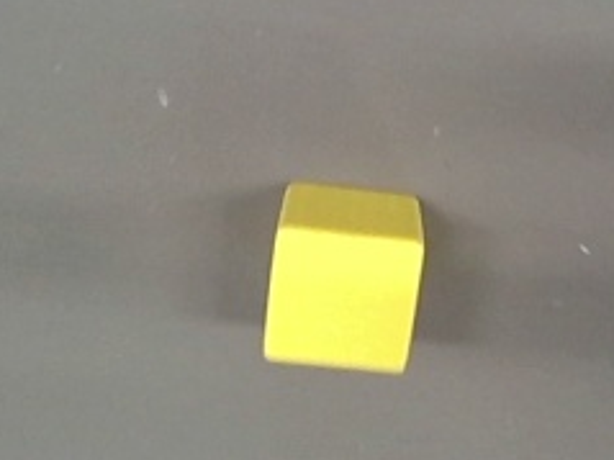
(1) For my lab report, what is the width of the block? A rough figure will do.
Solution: 5 centimeters.
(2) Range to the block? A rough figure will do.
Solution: 33 centimeters.
